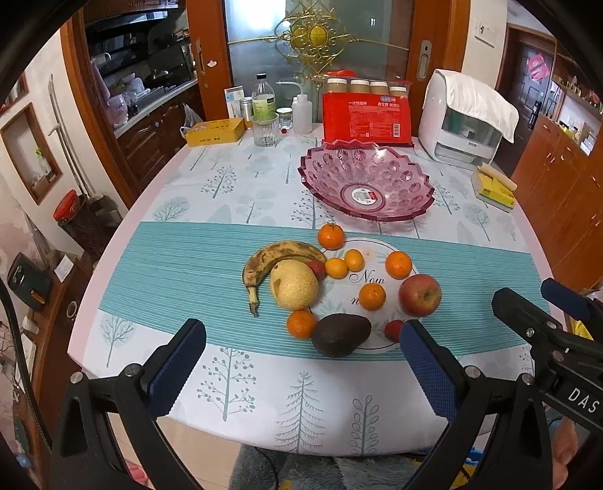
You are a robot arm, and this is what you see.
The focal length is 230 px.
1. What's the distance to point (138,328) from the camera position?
12.2 in.
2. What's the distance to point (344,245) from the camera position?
16.0 in.
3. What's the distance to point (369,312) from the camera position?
13.1 in.
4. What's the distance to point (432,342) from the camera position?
3.3 in.
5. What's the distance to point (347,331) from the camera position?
10.5 in.
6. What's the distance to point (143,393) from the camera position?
2.2 in.
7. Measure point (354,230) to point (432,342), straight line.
14.1 in.
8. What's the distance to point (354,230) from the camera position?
16.8 in.
